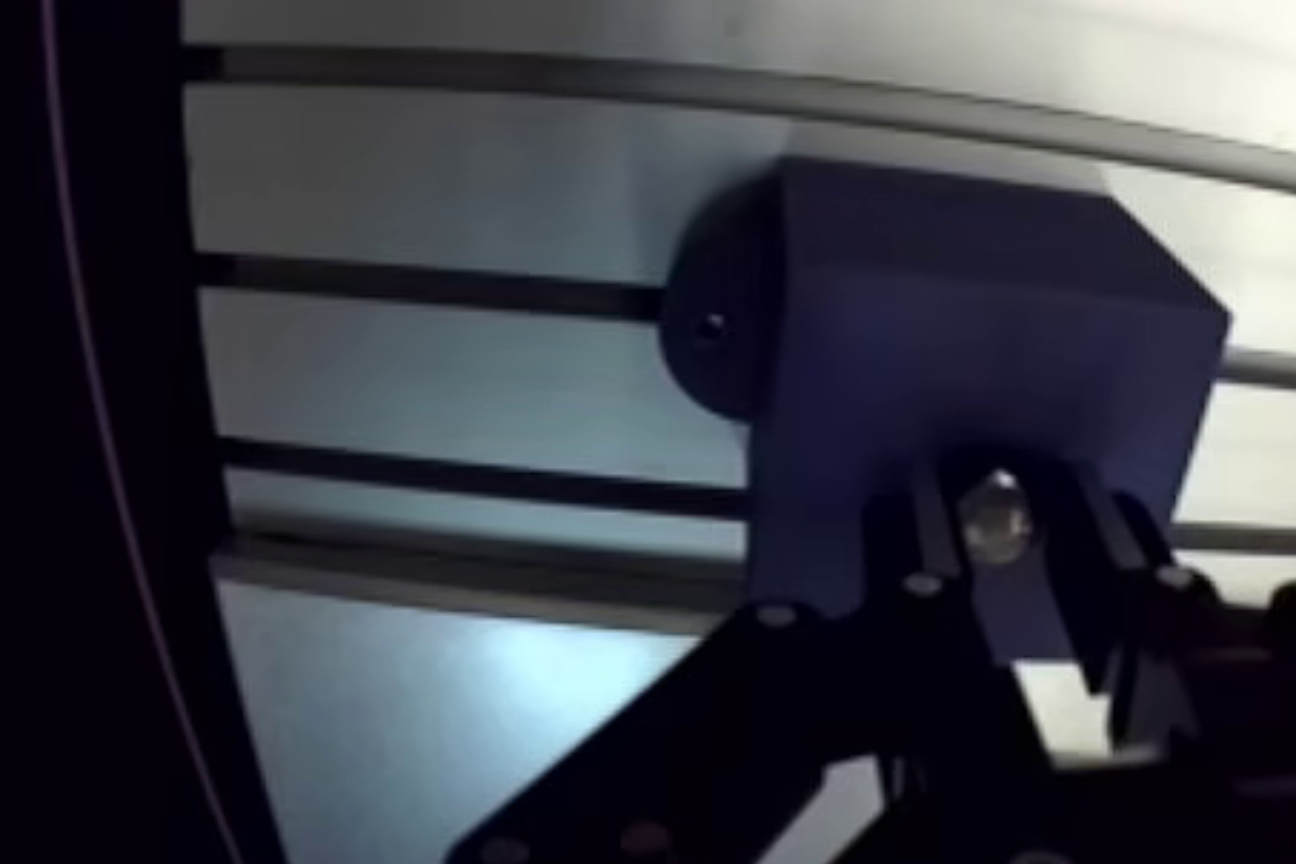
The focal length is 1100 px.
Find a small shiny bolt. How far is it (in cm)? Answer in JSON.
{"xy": [997, 519], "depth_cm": 17.5}
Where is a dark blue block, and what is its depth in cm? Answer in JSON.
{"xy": [977, 341], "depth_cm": 17.2}
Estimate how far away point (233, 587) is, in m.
0.257
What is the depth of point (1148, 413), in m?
0.179
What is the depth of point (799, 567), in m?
0.190
